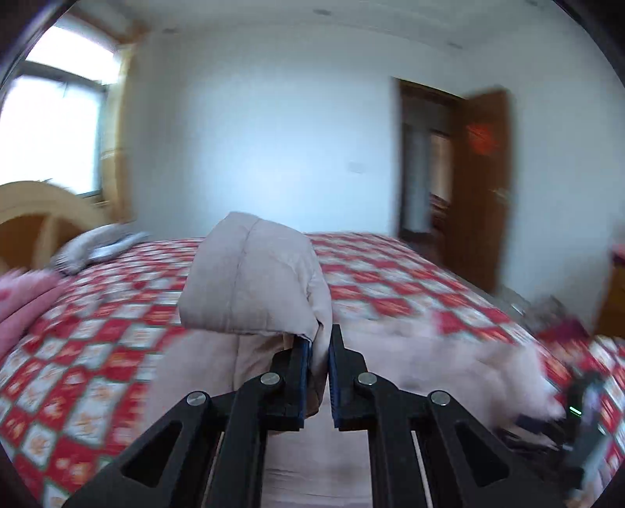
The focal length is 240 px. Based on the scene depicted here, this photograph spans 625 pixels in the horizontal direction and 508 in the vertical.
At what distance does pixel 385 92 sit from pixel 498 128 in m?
1.166

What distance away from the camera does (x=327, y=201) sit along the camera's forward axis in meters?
2.057

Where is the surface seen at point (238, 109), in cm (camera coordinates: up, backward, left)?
(134.8, -166.2, 67.6)

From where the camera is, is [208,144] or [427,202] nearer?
[208,144]

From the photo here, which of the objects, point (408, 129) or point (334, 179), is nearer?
point (334, 179)

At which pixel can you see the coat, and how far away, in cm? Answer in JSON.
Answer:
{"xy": [250, 281], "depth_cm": 11.2}

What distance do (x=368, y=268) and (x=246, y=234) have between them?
73.3 cm

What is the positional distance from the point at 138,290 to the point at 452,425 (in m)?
0.826

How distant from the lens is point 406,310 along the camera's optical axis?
54.9cm

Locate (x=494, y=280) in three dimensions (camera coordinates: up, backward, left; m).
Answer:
(-0.144, -1.845, -1.721)

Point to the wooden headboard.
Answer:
(43, 211)

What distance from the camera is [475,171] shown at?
1.940 meters

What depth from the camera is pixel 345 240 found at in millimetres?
1220

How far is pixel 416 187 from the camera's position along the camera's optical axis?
2881mm

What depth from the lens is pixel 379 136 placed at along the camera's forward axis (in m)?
1.952

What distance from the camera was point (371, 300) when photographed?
60.5 centimetres

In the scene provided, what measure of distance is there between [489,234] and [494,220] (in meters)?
0.155

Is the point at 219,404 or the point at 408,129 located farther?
the point at 408,129

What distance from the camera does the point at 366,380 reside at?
0.073 m
